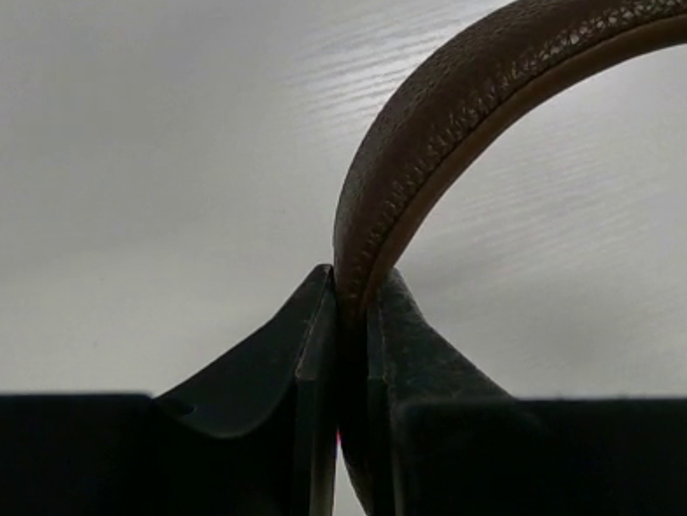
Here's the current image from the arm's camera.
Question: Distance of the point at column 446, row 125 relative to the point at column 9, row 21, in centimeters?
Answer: around 29.6 centimeters

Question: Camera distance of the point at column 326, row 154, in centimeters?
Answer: around 33.2 centimeters

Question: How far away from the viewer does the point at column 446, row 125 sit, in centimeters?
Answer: around 11.2 centimeters

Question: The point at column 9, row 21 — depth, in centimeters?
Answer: around 32.9 centimeters

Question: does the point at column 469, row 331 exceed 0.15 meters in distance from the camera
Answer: yep

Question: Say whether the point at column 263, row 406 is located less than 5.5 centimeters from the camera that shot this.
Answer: nope

